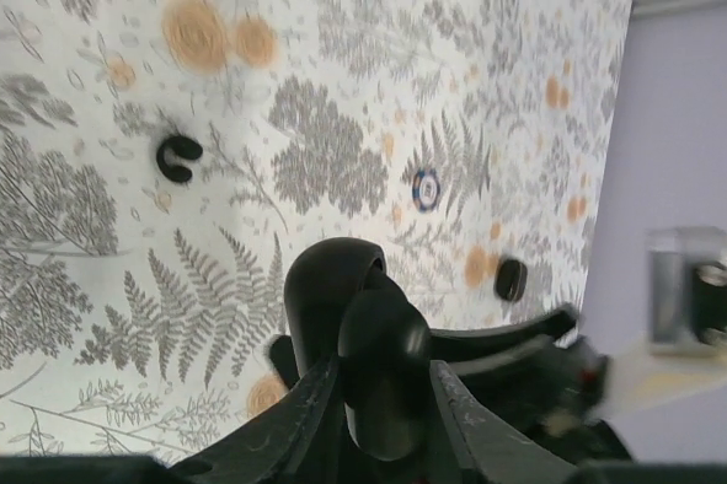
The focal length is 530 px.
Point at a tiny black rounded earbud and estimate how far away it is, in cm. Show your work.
Location: (182, 146)
Opposite edges: (167, 178), (186, 136)
Span in the image = √((186 - 167)² + (178 - 136)²) = 46 px
True span ≈ 2.5 cm
Distance = focal length · true span / span in the image = 530 · 2.5 / 46 = 28.8 cm
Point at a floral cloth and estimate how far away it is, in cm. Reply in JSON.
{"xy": [400, 125], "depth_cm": 44.6}
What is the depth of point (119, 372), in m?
0.292
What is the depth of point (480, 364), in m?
0.169
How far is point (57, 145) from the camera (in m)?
0.251
